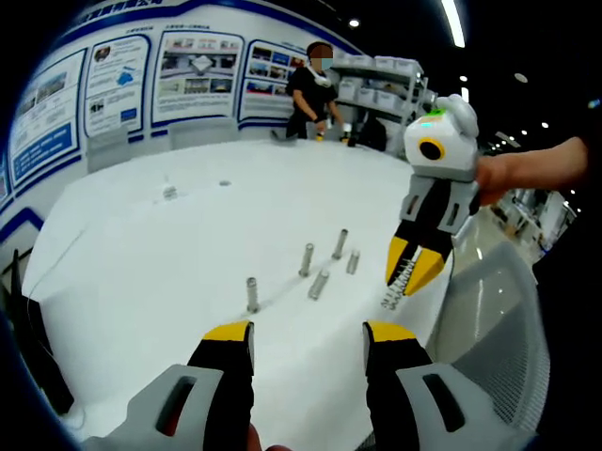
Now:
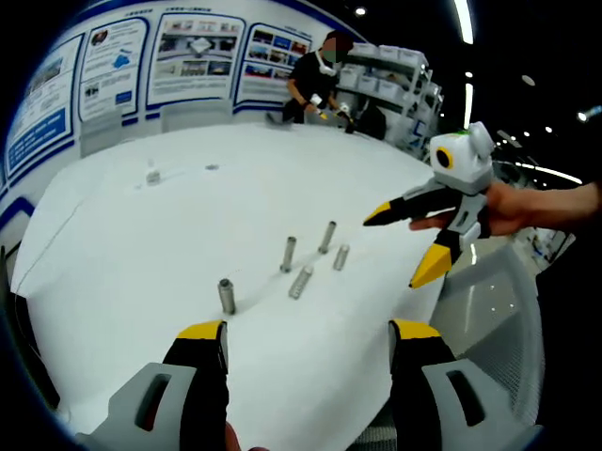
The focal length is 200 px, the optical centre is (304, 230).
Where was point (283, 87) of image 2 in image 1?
[285, 103]
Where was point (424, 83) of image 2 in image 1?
[421, 91]
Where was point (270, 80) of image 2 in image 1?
[271, 96]
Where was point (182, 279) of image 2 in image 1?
[205, 285]
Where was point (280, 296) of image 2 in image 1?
[301, 297]
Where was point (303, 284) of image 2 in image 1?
[320, 286]
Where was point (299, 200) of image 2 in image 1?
[310, 212]
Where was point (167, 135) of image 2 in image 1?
[176, 152]
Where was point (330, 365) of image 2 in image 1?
[349, 357]
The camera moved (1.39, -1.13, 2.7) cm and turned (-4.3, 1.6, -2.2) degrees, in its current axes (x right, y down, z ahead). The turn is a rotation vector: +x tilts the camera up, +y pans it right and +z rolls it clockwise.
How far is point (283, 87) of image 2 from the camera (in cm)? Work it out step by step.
In image 1: (285, 103)
Lens distortion: too large to triangulate
Depth ≈ 212.5 cm
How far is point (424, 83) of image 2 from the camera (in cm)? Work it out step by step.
In image 1: (421, 91)
Lens distortion: too large to triangulate
Depth ≈ 180.9 cm
